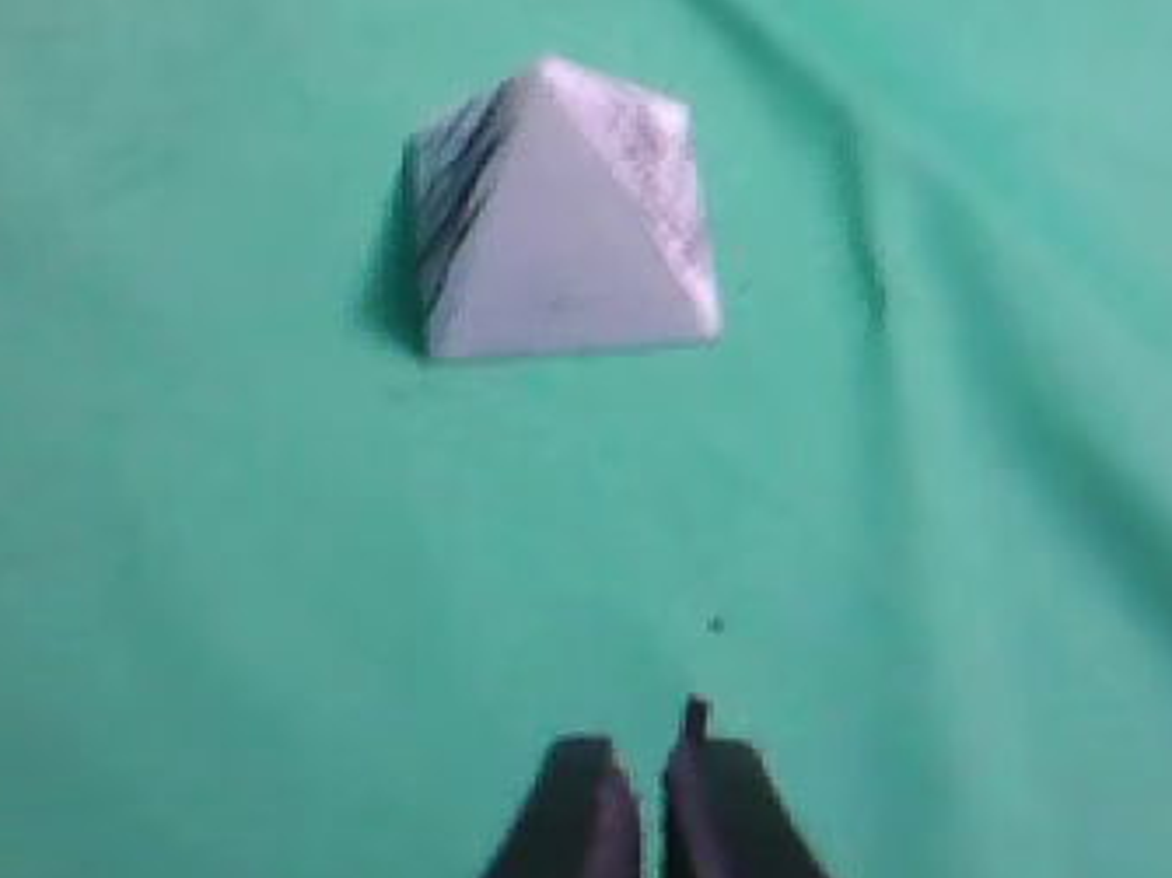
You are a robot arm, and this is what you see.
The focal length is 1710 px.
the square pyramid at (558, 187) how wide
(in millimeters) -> 60 millimeters.
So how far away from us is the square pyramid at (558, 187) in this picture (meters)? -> 0.323 meters.
